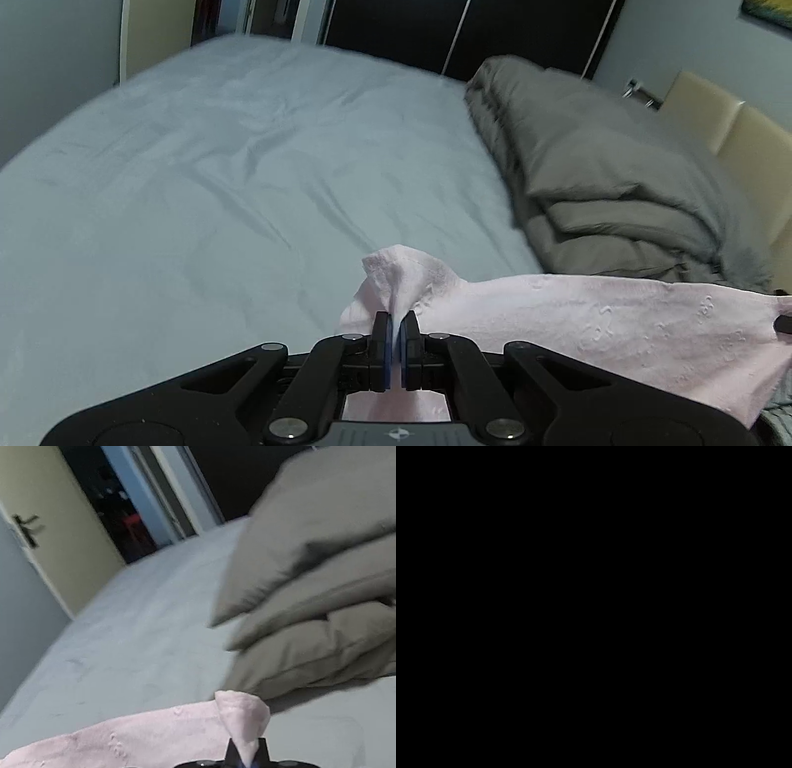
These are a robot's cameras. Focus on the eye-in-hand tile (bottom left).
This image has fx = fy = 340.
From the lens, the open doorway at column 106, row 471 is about 372.6 centimetres away.
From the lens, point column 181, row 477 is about 231.7 centimetres away.
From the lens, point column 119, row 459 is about 351.7 centimetres away.
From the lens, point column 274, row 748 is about 39.0 centimetres away.
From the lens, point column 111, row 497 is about 387.2 centimetres away.
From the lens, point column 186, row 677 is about 61.3 centimetres away.
